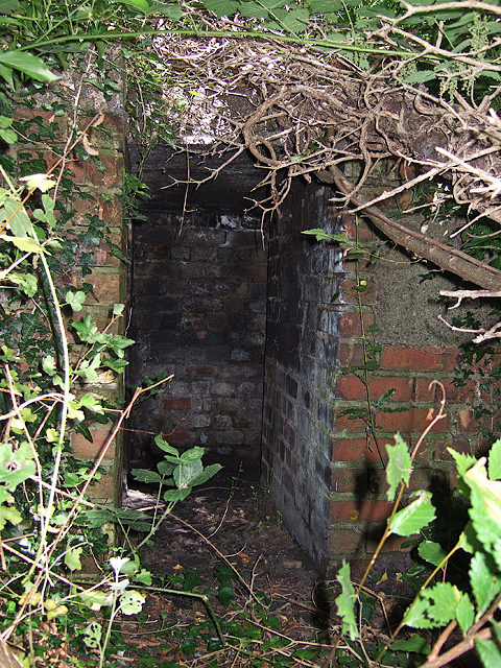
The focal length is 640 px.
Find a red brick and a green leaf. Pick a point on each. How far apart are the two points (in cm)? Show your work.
Red brick: pixel (419, 358), depth: about 183.2 cm
Green leaf: pixel (347, 601), depth: about 85.4 cm
Difference in the image plane: about 45.5 cm
Depth difference = 183.2 - 85.4 = 97.8 cm
Total distance = sqrt(difference in the image plane^2 + depth difference^2) = sqrt(45.5^2 + 97.8^2) = 107.9 cm
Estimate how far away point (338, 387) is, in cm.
180.9
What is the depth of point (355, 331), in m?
1.803
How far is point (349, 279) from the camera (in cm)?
180.1
